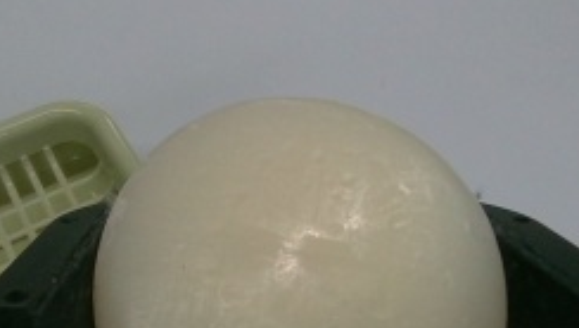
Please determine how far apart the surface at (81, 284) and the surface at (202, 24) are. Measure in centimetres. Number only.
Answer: 21.1
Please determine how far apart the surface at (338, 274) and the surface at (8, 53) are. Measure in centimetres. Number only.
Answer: 22.7
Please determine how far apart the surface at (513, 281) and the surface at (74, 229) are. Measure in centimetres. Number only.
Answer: 7.1
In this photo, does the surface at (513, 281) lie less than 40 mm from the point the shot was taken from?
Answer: No.
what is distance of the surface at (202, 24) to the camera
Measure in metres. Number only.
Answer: 0.264
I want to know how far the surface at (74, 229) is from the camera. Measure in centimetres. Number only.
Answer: 8.1
